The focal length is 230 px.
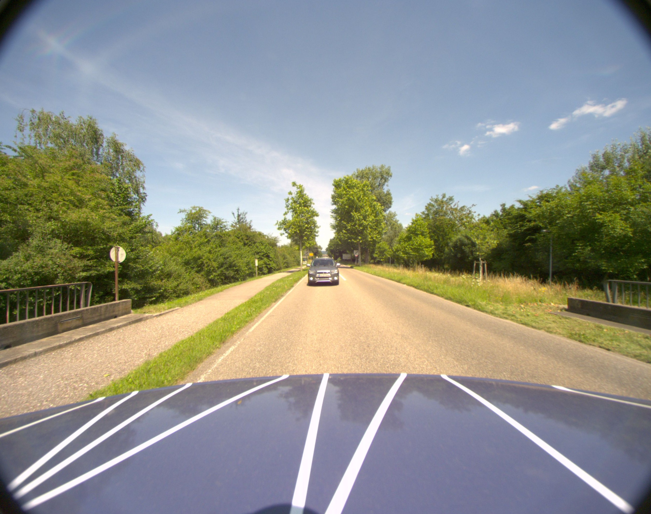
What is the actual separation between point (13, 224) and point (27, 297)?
3258 millimetres

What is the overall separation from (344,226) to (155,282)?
2850cm

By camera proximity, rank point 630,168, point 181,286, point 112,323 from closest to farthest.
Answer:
point 112,323 < point 181,286 < point 630,168

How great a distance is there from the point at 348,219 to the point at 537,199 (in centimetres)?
2208

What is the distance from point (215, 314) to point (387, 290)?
322 inches

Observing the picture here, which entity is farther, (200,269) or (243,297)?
(200,269)

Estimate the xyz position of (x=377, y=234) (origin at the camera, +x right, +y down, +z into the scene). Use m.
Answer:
(8.83, -4.35, 39.51)

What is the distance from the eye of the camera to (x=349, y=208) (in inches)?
1492

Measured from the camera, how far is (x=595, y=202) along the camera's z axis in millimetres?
13436

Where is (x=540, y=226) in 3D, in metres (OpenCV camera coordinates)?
(17.43, -2.72, 18.64)

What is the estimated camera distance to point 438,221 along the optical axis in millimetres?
44856

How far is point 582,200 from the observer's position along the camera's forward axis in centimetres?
1432

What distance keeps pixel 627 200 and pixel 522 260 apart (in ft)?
29.4

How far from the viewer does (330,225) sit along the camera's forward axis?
1566 inches

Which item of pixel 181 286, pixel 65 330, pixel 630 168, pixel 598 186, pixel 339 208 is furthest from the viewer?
pixel 339 208

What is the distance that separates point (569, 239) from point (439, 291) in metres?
12.3

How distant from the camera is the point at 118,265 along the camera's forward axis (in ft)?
22.0

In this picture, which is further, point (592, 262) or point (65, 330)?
point (592, 262)

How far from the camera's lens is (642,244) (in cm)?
1287

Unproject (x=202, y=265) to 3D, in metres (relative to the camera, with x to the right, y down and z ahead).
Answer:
(-8.18, 0.37, 14.99)

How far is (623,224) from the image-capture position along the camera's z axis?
13.6 m

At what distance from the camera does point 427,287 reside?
36.5 ft

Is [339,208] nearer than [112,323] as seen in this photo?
No
